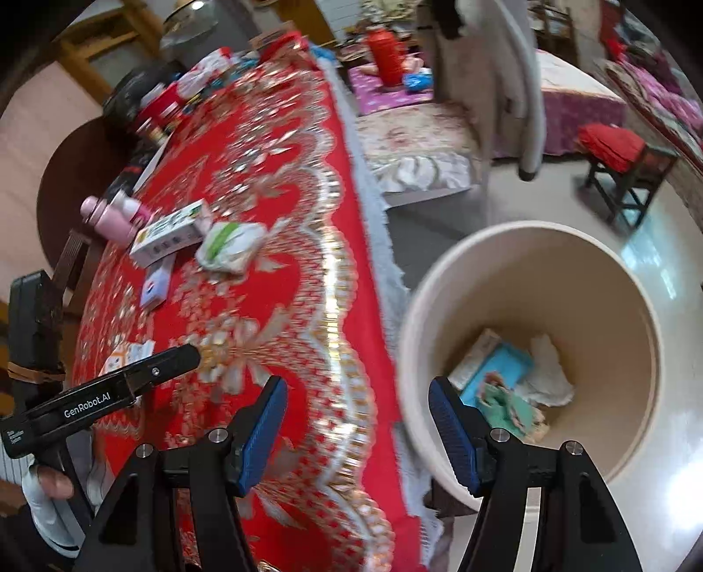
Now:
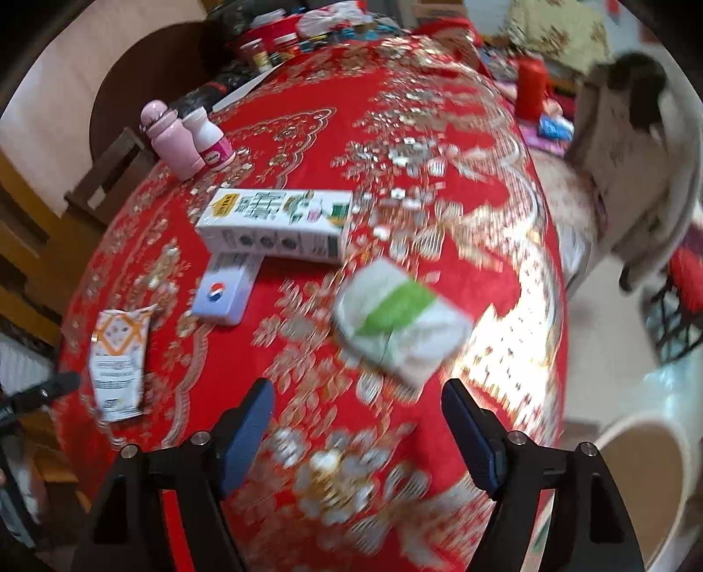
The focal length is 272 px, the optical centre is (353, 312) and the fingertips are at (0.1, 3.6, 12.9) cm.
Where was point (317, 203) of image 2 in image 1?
[184, 212]
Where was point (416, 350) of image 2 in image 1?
[231, 252]
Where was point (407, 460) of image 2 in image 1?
[243, 315]
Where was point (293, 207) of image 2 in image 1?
[173, 220]
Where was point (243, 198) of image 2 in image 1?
[150, 229]
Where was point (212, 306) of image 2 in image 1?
[149, 295]
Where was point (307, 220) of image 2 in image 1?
[179, 222]
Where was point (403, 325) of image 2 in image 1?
[224, 243]
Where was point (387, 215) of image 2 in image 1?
[230, 202]
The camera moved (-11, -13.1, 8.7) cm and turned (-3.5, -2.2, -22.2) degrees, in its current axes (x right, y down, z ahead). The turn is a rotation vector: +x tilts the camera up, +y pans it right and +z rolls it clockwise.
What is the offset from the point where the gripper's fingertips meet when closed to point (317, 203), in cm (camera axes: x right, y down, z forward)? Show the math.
In image 1: (184, 212)
Lens distortion: too large to triangulate
Estimated depth ≈ 18.5 cm
Right of the camera ≈ -2.6 cm
Down from the camera ≈ -8.0 cm
Offset = (right, down, depth) - fingertips = (-2.6, -8.0, 18.5) - (0.1, 3.6, 12.9) = (-2.7, -11.6, 5.6) cm
Between the fingers? no
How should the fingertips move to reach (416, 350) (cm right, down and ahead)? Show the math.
In image 1: (231, 252)
Lens distortion: too large to triangulate
Estimated depth ≈ 14.8 cm
Right of the camera = (x - centre x) * depth / focal length = (416 - 353) * 14.8 / 272 = 3.4 cm
Down from the camera = (y - centre y) * depth / focal length = (350 - 312) * 14.8 / 272 = 2.1 cm
Offset = (right, down, depth) - fingertips = (3.4, 2.1, 14.8) - (0.1, 3.6, 12.9) = (3.3, -1.5, 1.9) cm
Between the fingers? no
